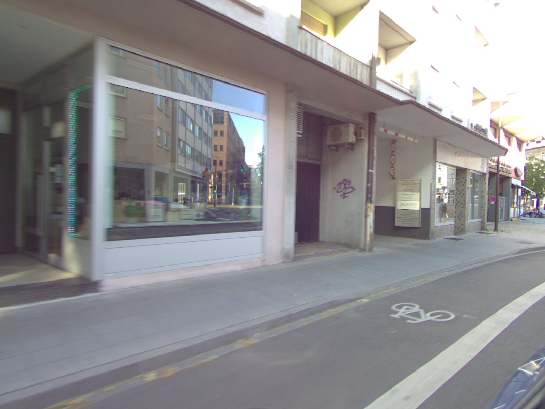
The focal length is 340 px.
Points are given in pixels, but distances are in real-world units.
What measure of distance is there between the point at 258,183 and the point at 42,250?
442 cm

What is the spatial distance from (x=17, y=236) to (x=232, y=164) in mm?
4629

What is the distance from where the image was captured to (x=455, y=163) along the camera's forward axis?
585 inches

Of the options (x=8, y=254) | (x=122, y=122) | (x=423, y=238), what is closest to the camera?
(x=8, y=254)

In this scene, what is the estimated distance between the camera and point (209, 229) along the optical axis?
5.99 meters

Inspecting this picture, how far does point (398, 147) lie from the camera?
550 inches

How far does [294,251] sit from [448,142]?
32.1ft

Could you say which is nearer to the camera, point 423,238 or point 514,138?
point 423,238

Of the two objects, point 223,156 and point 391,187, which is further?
point 391,187

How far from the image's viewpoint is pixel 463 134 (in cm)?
1281

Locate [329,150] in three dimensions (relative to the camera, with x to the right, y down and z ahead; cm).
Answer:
(171, -158, 1029)

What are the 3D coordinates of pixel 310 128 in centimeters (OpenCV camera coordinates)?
(112, -216, 1003)

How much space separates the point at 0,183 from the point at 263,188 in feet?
17.1

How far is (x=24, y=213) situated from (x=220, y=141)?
15.1ft

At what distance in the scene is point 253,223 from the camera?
6.73 m

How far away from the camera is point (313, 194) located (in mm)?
10183

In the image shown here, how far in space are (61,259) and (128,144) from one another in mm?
5326

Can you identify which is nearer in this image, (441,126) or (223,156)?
(223,156)

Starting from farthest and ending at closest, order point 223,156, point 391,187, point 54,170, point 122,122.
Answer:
1. point 391,187
2. point 122,122
3. point 223,156
4. point 54,170

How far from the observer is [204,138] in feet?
30.7

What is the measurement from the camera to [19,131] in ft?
21.0

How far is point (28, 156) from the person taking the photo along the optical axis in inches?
257

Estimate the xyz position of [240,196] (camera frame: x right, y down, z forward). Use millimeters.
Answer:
(-651, -160, 6943)
